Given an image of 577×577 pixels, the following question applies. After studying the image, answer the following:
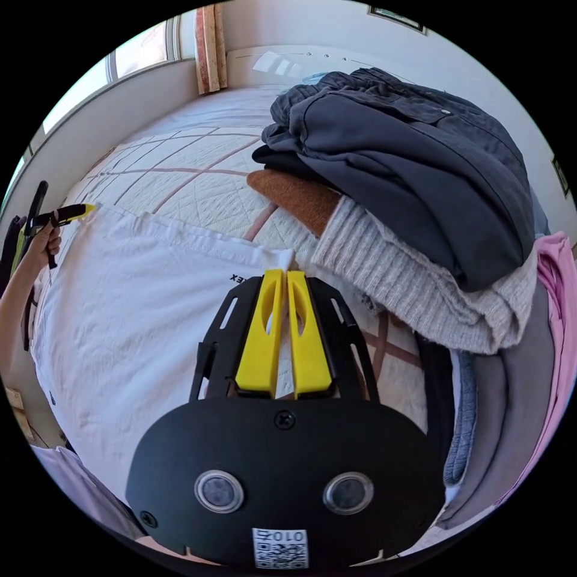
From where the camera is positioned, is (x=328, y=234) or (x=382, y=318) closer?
(x=328, y=234)

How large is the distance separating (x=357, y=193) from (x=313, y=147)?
58 mm

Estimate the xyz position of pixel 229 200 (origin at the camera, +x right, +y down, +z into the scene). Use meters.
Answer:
(-0.082, -0.132, 0.205)

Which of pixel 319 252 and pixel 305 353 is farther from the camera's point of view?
pixel 319 252

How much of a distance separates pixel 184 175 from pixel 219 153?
0.090m

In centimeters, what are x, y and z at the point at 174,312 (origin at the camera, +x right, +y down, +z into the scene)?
(-11.8, 1.8, 15.0)

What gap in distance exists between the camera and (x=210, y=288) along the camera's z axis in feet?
0.529

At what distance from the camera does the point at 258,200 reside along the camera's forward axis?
207 millimetres

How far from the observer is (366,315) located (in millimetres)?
162

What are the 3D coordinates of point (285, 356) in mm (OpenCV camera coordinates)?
(-3, 55, 146)

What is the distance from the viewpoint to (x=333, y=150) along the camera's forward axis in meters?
0.089

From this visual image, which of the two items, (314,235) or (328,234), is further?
(314,235)

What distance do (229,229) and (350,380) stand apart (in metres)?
0.196

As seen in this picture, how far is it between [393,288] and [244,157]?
0.334 metres

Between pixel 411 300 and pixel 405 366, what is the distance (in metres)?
0.090

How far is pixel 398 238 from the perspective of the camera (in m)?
0.105

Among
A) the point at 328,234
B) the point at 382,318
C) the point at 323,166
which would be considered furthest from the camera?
the point at 382,318

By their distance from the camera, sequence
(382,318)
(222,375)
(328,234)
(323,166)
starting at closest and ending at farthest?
(222,375) → (323,166) → (328,234) → (382,318)

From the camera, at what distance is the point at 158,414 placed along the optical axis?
113 millimetres

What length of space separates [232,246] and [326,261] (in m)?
0.108

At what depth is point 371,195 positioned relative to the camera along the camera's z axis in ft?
0.273

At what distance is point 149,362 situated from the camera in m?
0.130

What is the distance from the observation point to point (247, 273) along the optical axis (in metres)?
0.169
